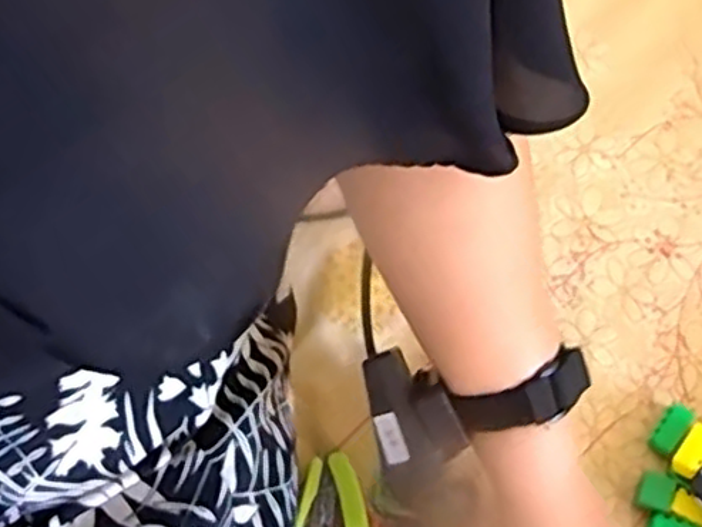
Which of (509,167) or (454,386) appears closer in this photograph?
(509,167)

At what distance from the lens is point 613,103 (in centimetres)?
62.2

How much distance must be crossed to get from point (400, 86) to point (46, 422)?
20.8 centimetres

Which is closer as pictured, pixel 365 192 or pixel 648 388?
pixel 365 192

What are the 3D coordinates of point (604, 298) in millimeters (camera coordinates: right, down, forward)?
(177, 24, 571)

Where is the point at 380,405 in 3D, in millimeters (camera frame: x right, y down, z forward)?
(14, 67, 390)

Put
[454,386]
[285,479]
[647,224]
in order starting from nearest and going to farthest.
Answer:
[454,386] < [285,479] < [647,224]

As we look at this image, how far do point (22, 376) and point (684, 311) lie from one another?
17.10 inches

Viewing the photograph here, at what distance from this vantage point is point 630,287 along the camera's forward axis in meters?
0.574

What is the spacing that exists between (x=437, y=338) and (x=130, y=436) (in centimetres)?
14.7

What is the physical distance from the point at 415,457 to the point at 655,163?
334 mm

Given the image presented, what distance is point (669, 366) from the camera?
55.3 cm

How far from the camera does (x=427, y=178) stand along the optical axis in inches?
13.45

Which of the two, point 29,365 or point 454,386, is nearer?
point 29,365

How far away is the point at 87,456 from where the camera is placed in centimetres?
37.4

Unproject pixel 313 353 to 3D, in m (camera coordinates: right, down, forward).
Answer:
(-0.024, 0.061, 0.565)

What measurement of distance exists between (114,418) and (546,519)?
0.683 feet

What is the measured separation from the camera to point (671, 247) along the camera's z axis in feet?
1.907

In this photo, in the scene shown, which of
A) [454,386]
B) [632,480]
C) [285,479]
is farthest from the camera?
[632,480]

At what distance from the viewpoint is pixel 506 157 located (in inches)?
11.54

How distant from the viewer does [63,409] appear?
35.4cm

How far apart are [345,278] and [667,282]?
22.7cm

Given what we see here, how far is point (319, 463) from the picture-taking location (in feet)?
1.711
